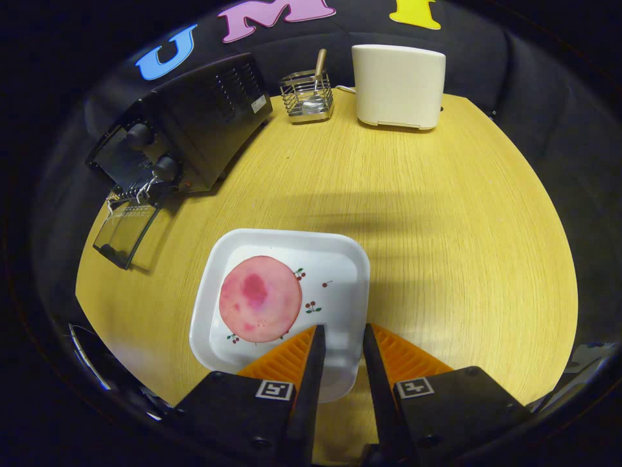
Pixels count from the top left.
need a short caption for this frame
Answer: A robot gripper reaches toward a white tray on a wooden table with small kitchen appliances.
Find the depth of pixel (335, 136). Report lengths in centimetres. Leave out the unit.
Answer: 28.4
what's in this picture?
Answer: A wrist-camera view of a light wood table with a pink round item on a white tray, a black toaster oven with its door open, a wire basket holding a utensil, and a white appliance at the back, with gripper fingers in front.
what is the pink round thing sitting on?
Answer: It's sitting on a white tray with a small cherry pattern.
